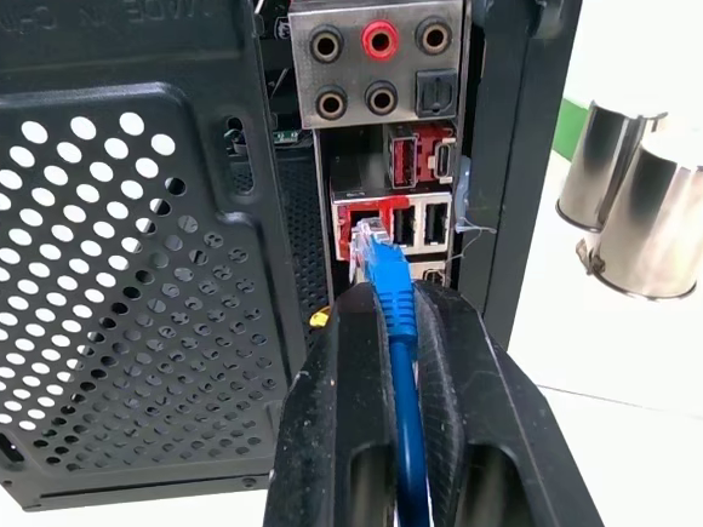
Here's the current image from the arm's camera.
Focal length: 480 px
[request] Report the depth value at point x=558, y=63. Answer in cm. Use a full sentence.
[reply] Relative to the camera, point x=558, y=63 sits at a depth of 10.9cm.
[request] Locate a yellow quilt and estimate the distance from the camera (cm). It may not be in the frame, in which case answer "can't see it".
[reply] can't see it
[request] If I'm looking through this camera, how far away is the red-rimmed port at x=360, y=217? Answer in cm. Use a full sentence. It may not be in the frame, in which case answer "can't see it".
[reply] The distance from the camera to the red-rimmed port at x=360, y=217 comes out to 13.0cm.
